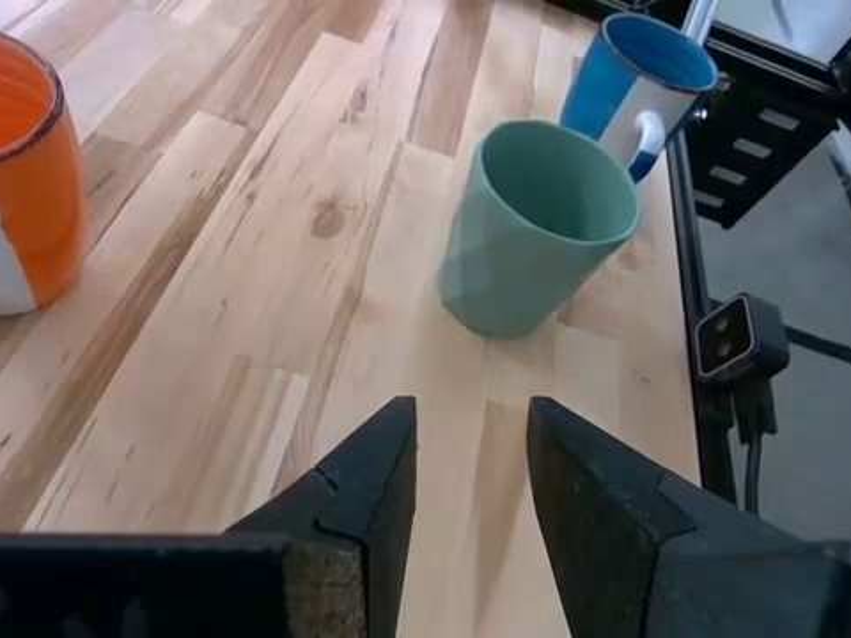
Q: What would the coordinates of the green mug be in the camera's reference frame (x right, y down, z forward), in cm?
A: [8.5, -6.7, 32.4]
